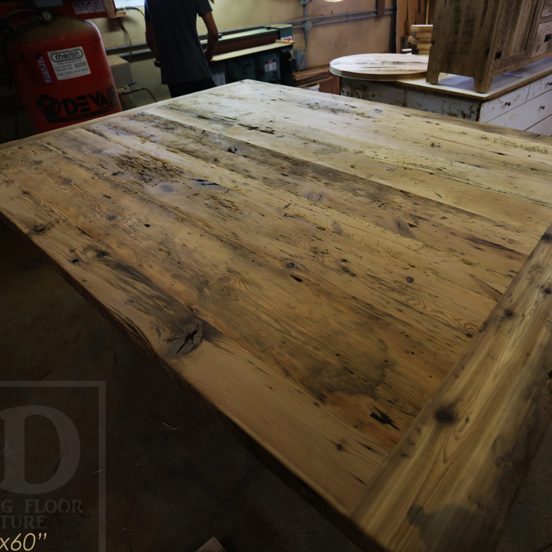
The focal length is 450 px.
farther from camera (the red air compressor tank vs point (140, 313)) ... red air compressor tank
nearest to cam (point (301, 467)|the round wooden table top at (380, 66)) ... point (301, 467)
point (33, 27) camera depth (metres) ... 3.08
